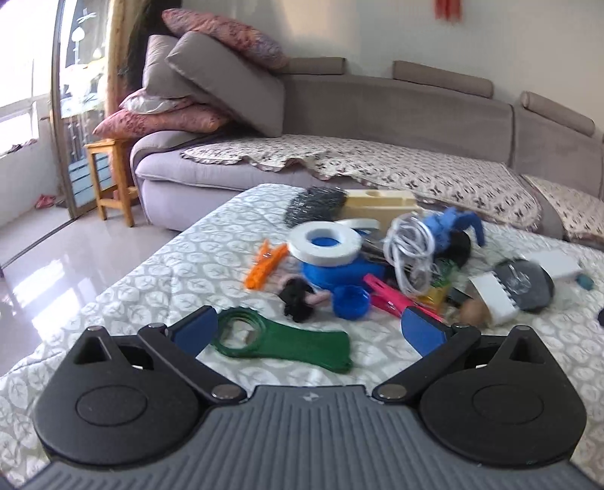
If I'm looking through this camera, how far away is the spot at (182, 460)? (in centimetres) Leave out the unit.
3.6
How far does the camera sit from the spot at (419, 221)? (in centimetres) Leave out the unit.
19.4
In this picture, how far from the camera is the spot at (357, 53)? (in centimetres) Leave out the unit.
102.4
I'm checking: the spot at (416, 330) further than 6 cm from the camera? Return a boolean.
True
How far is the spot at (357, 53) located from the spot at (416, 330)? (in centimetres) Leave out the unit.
126.7
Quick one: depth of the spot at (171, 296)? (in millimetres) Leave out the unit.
172
